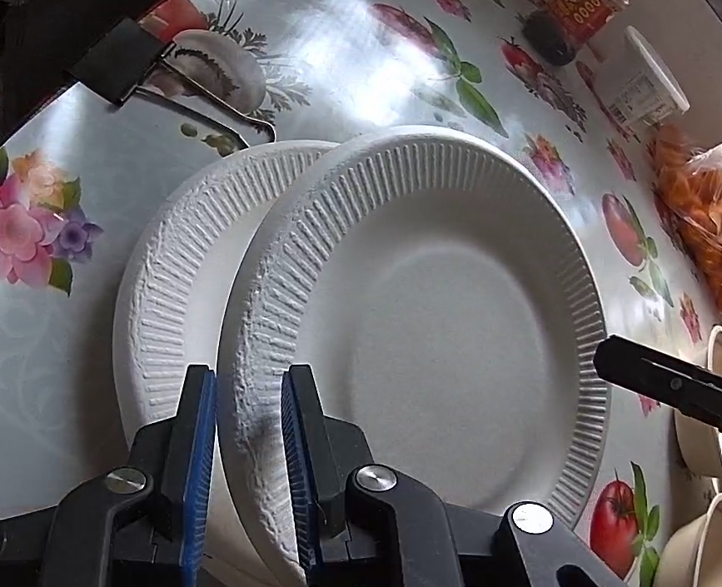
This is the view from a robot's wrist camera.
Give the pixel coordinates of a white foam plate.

column 447, row 343

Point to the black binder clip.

column 122, row 60

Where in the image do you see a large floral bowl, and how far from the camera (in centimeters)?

large floral bowl not visible

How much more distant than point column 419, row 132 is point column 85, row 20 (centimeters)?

roughly 13.7cm

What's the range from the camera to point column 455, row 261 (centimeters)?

roughly 18.7cm

